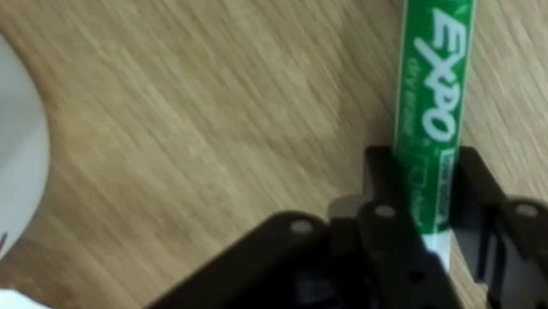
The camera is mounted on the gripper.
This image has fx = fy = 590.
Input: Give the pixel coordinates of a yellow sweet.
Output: not in the image
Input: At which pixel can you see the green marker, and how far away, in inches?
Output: <436, 81>, 5.3 in
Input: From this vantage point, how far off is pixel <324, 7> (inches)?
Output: 5.6
